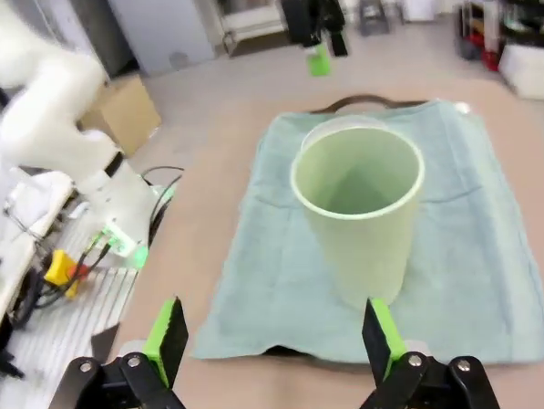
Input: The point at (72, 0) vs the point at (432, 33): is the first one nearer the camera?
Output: no
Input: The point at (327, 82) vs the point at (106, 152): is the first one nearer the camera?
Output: no
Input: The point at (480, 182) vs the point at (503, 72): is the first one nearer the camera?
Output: yes
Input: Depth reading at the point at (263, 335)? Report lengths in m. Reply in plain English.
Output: Roughly 0.30 metres.
